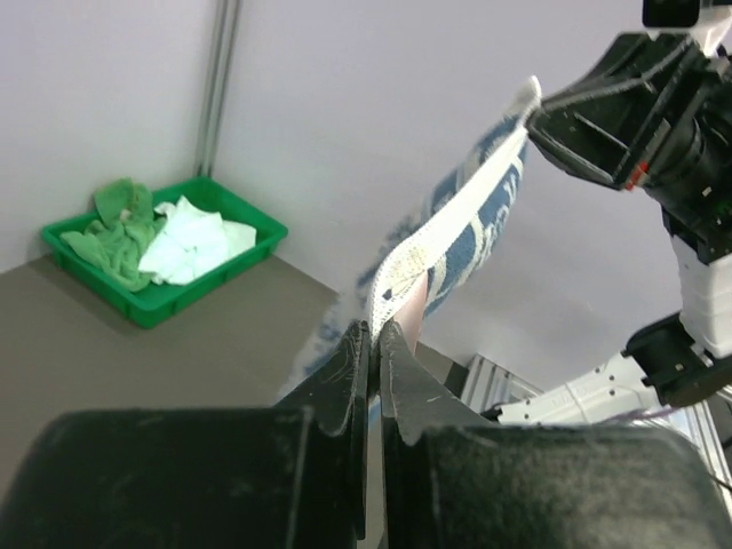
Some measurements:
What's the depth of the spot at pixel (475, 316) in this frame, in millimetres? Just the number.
930
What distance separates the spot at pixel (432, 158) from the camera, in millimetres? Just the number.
813
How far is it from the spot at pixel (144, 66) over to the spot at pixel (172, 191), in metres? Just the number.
0.27
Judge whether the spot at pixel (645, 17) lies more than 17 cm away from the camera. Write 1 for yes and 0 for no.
1
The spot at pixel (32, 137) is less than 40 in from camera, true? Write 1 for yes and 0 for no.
1
